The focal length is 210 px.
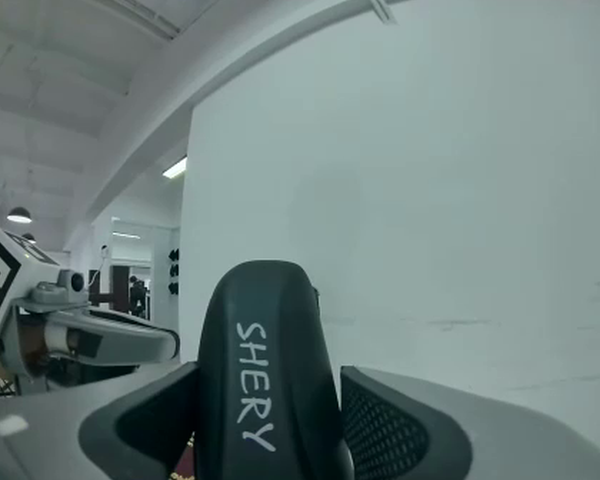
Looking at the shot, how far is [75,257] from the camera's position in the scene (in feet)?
10.98

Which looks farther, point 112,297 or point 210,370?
point 112,297

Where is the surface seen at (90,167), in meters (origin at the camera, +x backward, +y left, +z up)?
(-2.469, 3.274, 1.284)

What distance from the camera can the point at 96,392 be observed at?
0.127 ft

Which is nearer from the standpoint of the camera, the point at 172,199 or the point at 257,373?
the point at 257,373

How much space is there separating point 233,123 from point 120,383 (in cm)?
95.9

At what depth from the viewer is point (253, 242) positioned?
2.213ft

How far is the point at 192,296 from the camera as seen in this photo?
2.586ft

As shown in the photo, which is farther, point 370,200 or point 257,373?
point 370,200

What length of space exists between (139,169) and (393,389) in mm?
2143

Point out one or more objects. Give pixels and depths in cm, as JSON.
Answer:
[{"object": "case", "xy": [266, 463], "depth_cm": 4.9}]

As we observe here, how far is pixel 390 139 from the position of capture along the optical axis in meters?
0.52

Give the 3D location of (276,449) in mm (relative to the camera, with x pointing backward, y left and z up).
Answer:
(-54, 6, -71)

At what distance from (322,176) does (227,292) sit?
551 mm

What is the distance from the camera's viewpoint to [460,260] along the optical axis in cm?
41.0

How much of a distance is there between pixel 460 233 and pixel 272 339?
493 millimetres

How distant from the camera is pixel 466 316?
38.3cm

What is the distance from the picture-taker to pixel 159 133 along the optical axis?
1.18 m
